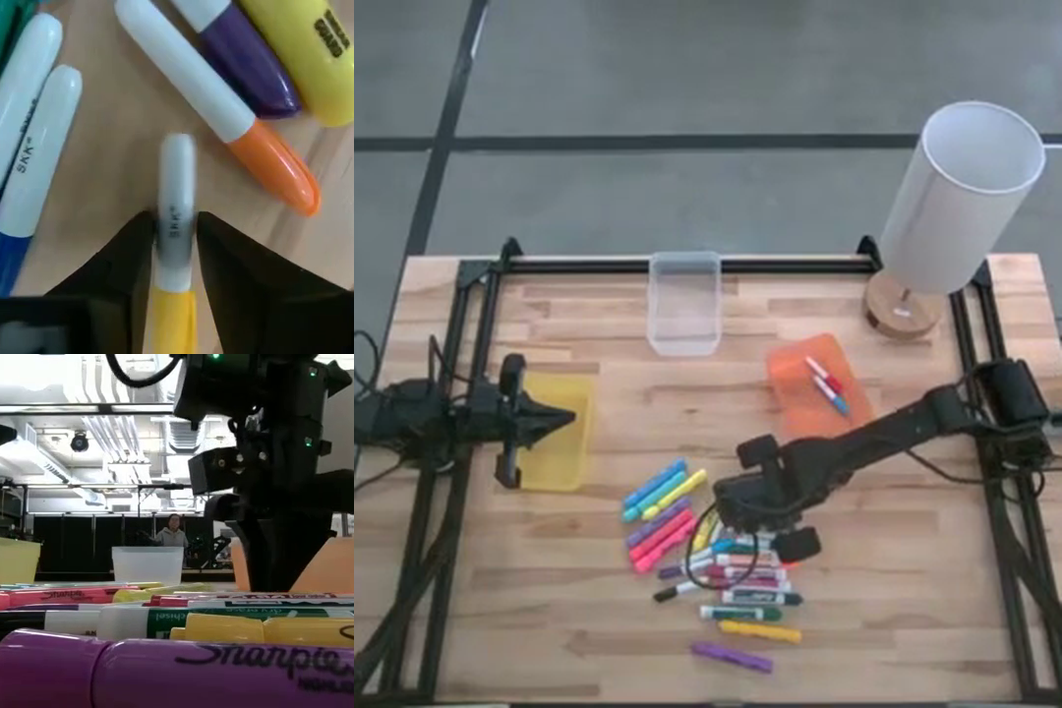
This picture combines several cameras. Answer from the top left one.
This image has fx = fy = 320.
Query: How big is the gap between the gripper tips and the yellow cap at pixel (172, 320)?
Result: 30 millimeters
